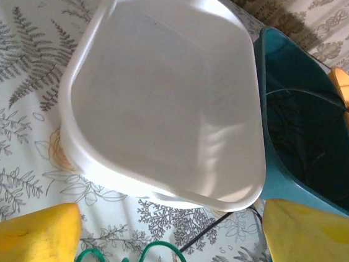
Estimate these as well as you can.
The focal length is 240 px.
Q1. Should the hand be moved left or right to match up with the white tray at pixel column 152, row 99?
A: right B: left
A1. B

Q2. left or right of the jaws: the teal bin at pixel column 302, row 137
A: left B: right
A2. B

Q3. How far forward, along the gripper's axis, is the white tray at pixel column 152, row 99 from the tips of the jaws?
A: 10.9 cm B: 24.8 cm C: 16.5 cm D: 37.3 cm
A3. C

